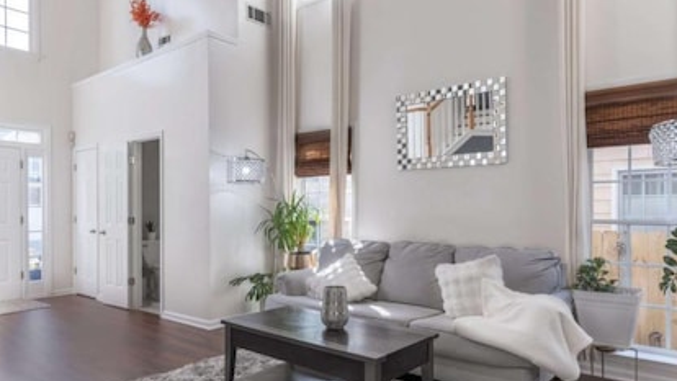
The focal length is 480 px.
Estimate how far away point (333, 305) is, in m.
2.924
